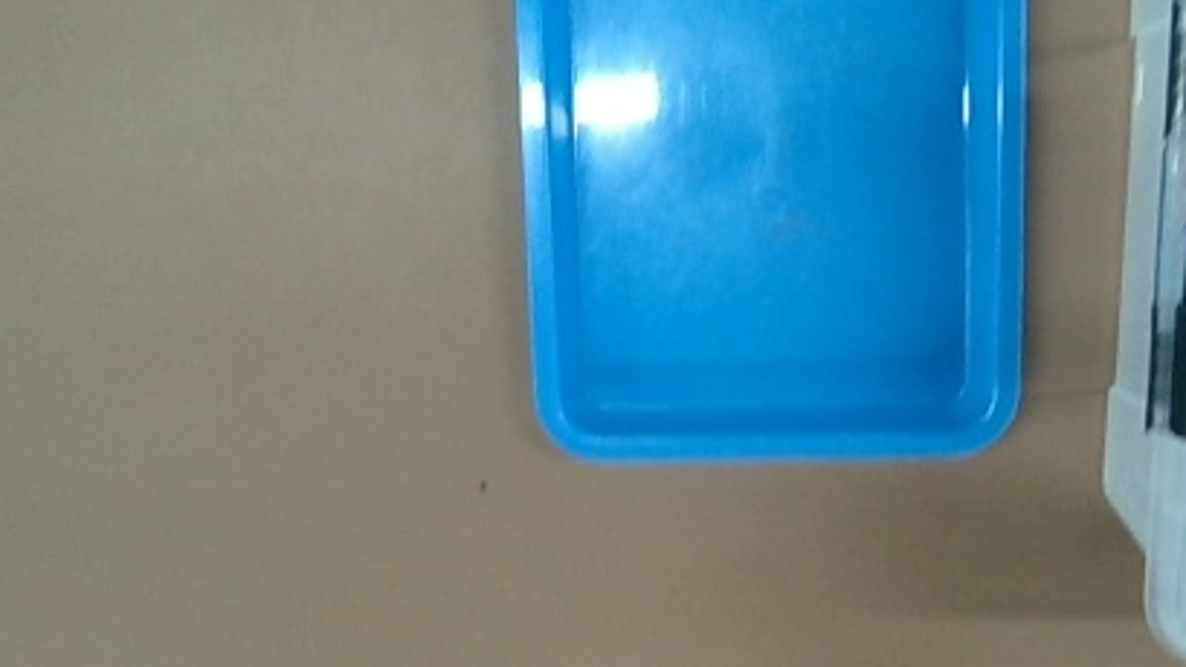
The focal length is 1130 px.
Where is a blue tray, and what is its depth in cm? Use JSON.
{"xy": [769, 13], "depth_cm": 60.8}
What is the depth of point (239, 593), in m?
0.68
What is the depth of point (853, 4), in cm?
60.5
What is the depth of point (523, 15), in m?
0.59
